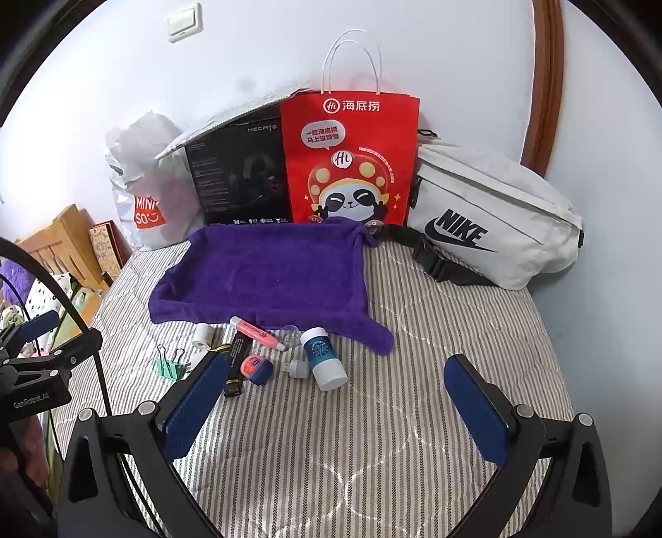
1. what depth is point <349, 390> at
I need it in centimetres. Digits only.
29.2
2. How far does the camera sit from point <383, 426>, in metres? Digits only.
0.258
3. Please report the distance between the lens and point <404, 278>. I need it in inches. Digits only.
16.7
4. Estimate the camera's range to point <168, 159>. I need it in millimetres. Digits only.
405
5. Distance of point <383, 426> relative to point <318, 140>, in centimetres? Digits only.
43.5
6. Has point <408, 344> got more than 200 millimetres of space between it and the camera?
Yes.
